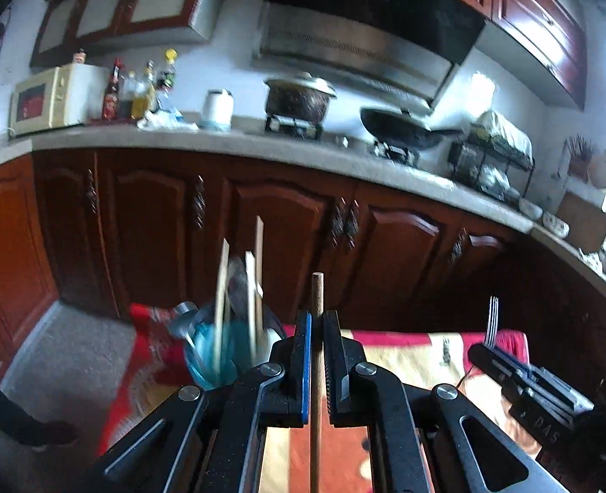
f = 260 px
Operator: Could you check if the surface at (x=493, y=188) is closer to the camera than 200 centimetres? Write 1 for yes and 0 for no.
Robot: 1
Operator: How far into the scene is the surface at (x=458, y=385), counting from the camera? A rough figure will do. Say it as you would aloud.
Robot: thirty-nine centimetres
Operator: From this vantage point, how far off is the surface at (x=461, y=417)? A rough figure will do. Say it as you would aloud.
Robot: five centimetres
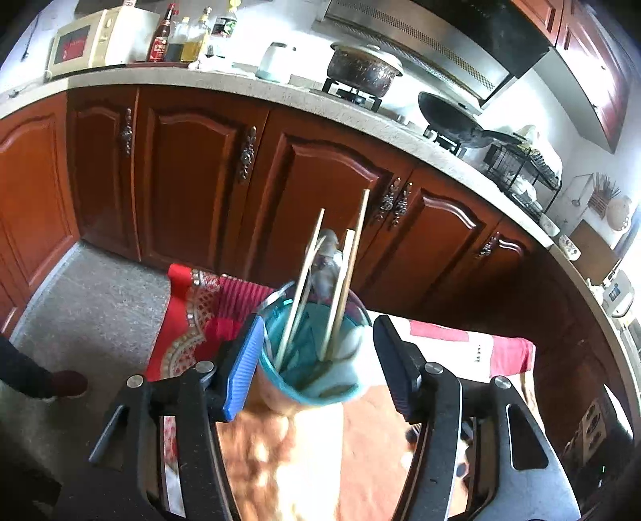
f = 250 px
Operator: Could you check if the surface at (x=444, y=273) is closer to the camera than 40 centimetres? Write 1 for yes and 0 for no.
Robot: 0
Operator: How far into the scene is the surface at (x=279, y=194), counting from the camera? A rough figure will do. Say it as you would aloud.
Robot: sixty-seven centimetres
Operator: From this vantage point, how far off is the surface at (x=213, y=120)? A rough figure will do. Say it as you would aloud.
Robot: fifty-two centimetres
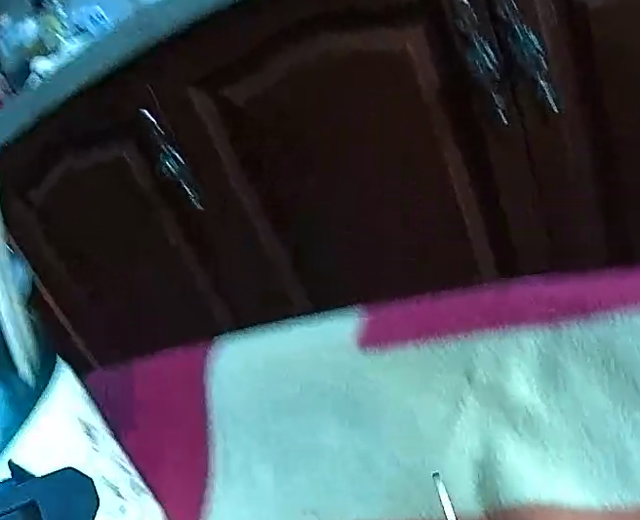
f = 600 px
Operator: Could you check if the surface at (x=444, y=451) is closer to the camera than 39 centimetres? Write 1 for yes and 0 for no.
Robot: 1
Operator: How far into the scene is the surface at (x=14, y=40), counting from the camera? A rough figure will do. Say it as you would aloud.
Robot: one hundred eleven centimetres
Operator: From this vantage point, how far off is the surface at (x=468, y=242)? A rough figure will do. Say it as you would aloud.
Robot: seventy-one centimetres
